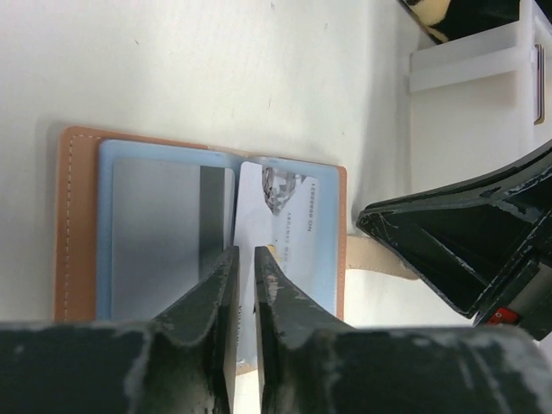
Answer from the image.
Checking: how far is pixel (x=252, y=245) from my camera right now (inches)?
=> 6.4 in.
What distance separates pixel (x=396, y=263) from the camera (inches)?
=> 11.1 in.
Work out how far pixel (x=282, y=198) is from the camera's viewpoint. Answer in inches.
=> 6.9 in.
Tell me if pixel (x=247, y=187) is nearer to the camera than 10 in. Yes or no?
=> Yes.
